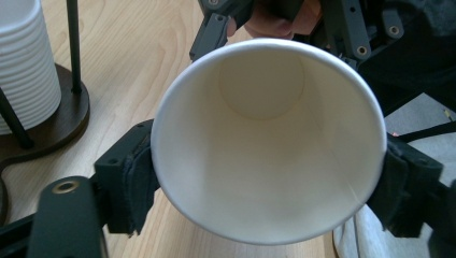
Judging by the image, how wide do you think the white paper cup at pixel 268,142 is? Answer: about 0.072 m
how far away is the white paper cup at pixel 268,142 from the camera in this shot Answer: about 0.124 m
